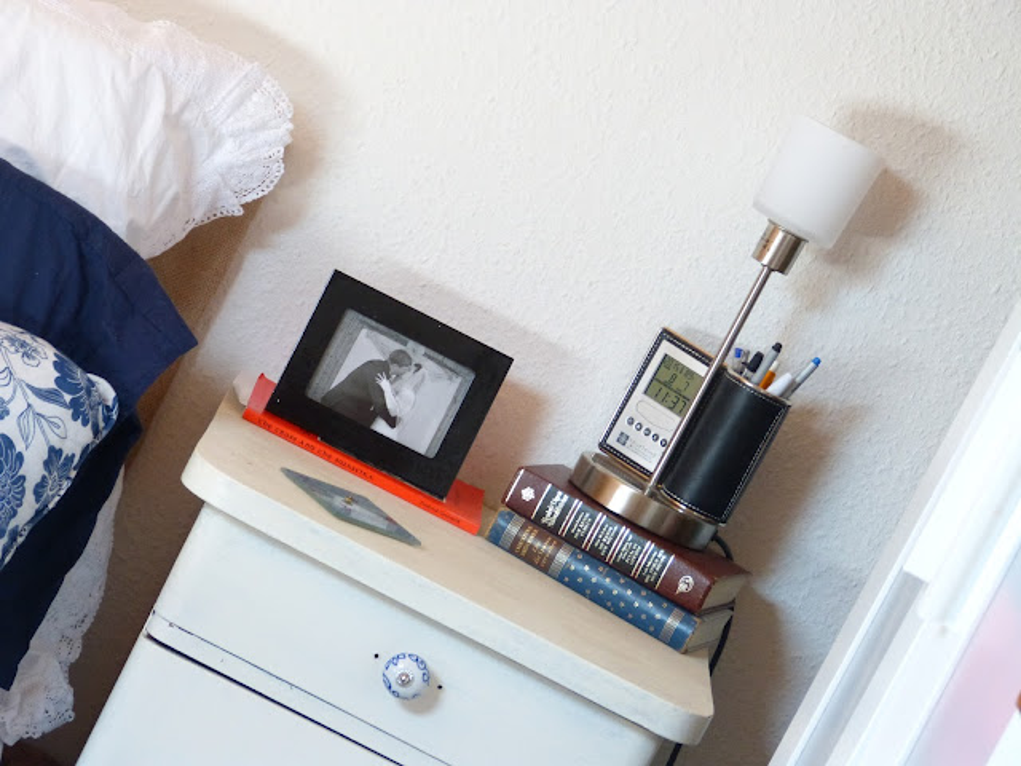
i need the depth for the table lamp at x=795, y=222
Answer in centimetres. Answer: Maybe 139.4 centimetres.
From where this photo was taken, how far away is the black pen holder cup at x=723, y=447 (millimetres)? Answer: Estimated at 1433 millimetres.
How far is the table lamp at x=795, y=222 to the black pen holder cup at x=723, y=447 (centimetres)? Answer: Estimated: 18.3 centimetres.
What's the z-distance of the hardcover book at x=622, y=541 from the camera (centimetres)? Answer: Roughly 141.7 centimetres from the viewpoint.
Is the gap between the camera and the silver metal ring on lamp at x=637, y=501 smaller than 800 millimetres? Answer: No.
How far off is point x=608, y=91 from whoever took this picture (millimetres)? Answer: Looks like 1507 millimetres.
